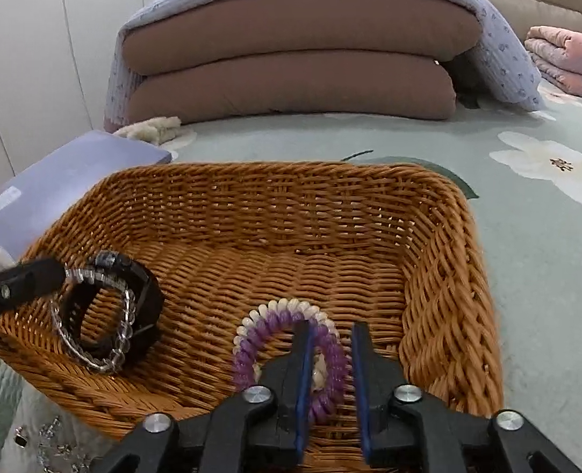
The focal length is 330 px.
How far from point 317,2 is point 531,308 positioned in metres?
0.494

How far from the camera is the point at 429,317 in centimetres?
13.8

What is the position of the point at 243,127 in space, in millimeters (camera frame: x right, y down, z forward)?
(-78, -173, 507)

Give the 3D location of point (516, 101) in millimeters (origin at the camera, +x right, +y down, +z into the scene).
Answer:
(395, -251, 456)

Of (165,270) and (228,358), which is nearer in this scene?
(228,358)

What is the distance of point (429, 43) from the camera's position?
0.418 m

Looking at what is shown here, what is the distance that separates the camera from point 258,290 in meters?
0.206

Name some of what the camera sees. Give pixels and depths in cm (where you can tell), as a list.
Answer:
- wicker basket (443,265): 14.4 cm
- clear bead bracelet (125,319)
- purple coil band (281,324)

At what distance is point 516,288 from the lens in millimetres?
186

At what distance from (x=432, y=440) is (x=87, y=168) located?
0.461 metres

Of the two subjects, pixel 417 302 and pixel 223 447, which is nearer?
pixel 223 447

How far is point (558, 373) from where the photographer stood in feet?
0.427

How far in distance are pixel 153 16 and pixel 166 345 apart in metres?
0.568

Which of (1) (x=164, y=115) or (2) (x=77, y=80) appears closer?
(1) (x=164, y=115)

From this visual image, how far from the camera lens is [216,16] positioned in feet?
1.480

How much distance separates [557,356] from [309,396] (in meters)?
0.165

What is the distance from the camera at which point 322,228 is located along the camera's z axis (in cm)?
22.4

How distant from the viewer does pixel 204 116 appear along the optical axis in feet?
1.809
